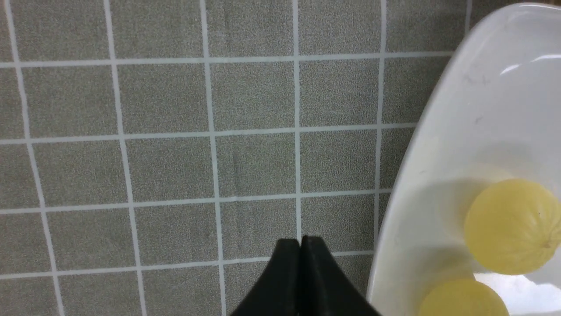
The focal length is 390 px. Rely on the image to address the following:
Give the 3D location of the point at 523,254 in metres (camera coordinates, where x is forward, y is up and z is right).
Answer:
(0.210, -0.048, 0.127)

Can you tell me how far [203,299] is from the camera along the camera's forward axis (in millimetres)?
244

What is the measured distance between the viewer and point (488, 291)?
8.80 inches

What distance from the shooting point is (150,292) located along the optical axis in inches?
9.45

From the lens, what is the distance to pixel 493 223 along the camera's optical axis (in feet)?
0.698

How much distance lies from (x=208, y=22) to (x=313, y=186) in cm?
10.8

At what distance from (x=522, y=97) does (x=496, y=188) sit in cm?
5.7

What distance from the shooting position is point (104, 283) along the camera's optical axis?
236 mm

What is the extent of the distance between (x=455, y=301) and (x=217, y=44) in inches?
7.67

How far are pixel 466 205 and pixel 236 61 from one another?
0.159 m

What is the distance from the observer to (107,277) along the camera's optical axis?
236 millimetres

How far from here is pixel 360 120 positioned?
0.228 metres

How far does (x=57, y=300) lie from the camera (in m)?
0.236

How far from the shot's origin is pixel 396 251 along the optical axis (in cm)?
23.4

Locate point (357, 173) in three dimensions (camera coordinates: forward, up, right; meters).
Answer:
(0.235, -0.006, 0.044)

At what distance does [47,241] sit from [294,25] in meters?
0.185

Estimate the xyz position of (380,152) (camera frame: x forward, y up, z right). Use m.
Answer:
(0.234, 0.006, 0.057)

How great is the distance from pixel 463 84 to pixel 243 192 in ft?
0.449
